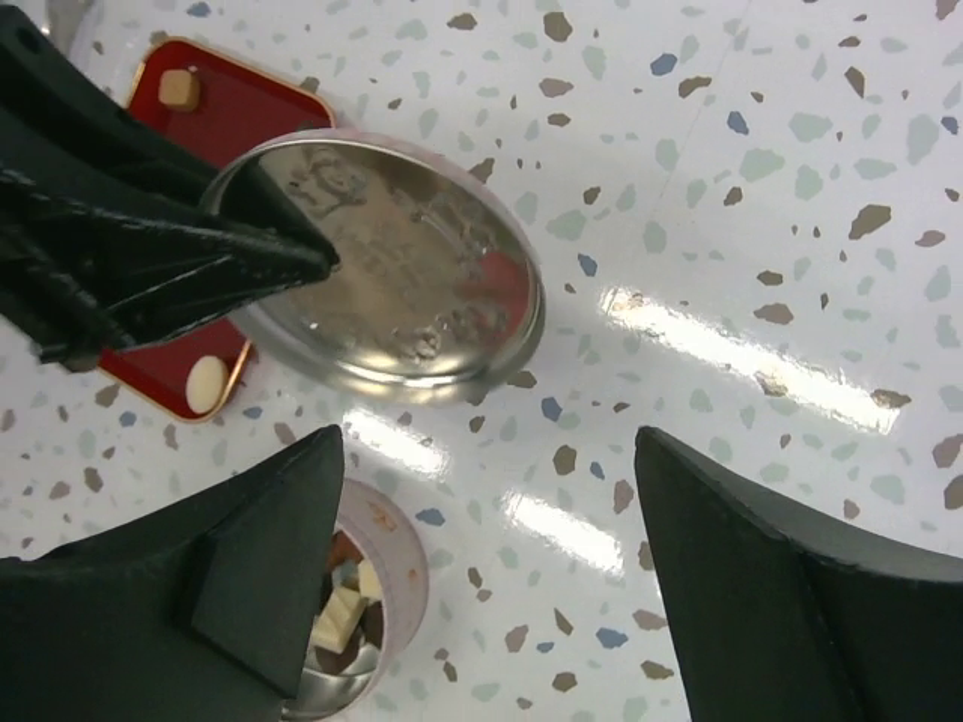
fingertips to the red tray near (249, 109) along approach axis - 326 mm.
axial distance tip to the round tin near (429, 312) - 97 mm.
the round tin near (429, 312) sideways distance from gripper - 26 mm to the left.
